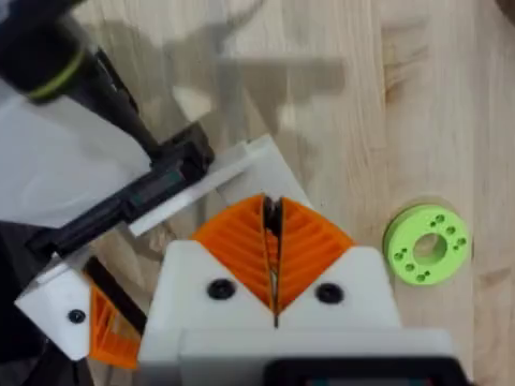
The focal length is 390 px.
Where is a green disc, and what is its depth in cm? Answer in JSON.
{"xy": [428, 225], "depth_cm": 40.4}
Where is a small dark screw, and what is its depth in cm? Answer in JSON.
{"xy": [221, 290], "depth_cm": 12.6}
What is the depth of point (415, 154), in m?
0.40
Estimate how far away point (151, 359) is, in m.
0.10
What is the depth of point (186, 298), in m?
0.12
